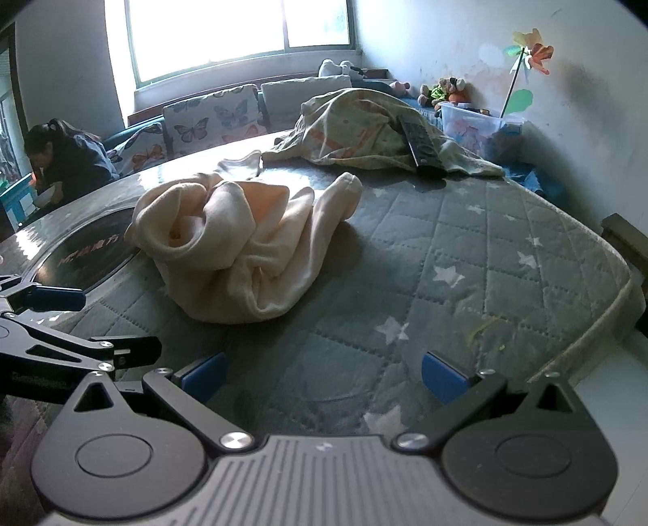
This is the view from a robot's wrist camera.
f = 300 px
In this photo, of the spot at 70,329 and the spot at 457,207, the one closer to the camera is the spot at 70,329.
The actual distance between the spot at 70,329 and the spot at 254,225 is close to 0.204 m.
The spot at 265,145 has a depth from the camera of 0.563 m.
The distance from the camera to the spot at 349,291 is 0.214 m.
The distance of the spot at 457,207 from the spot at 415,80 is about 2.194 m.
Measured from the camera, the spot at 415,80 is 1.855 m away.
